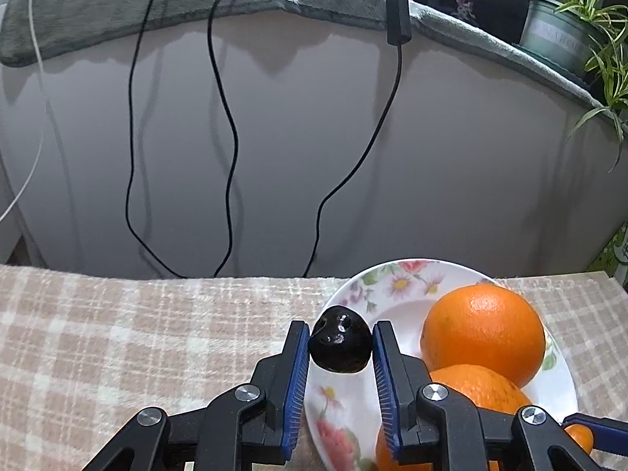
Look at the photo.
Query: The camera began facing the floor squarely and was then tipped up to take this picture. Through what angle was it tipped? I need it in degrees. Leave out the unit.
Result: 49
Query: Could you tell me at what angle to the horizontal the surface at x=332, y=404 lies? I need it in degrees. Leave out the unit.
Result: 35
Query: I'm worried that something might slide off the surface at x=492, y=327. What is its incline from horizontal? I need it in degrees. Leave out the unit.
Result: 31
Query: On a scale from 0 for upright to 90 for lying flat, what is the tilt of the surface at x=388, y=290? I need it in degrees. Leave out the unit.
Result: 56
